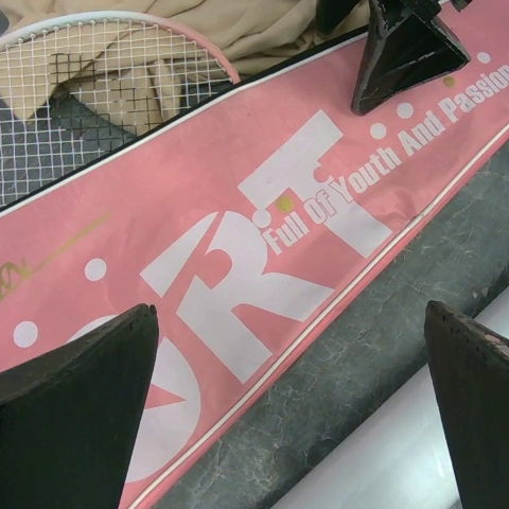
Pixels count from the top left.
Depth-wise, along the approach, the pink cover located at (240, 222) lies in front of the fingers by 14.0 cm.
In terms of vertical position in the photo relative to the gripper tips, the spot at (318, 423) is further down.
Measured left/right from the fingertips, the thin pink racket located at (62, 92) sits 17.3 cm left.
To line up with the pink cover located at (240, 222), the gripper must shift left.
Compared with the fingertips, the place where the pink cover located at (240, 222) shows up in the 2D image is higher.
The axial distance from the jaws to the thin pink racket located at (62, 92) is 23.4 cm.
